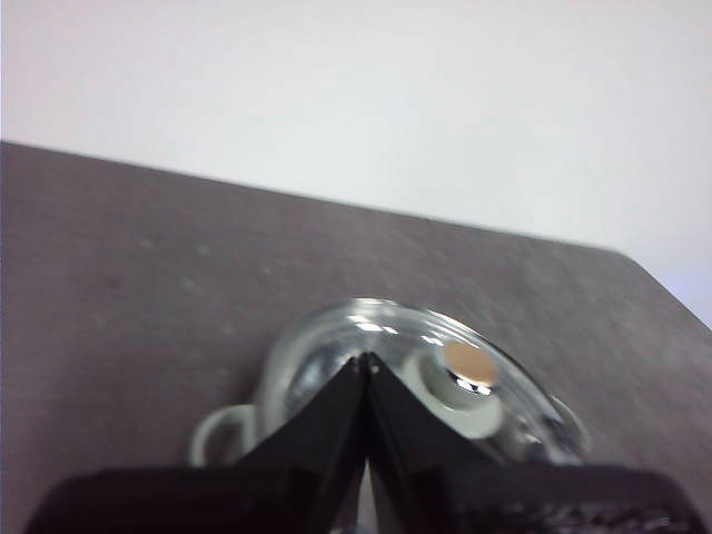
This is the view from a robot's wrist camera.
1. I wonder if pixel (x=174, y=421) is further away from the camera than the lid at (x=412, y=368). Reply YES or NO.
YES
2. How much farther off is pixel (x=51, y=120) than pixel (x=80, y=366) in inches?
8.9
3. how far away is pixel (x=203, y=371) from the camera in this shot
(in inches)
18.6
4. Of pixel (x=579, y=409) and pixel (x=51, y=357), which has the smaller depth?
pixel (x=51, y=357)
